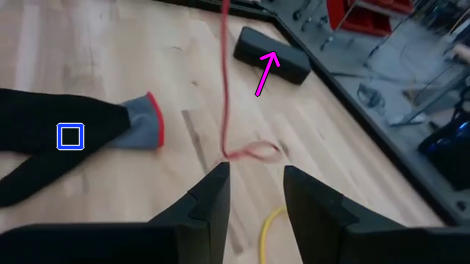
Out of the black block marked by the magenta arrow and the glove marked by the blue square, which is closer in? glove
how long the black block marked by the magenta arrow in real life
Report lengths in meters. 0.152
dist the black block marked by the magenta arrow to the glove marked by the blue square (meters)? 0.365
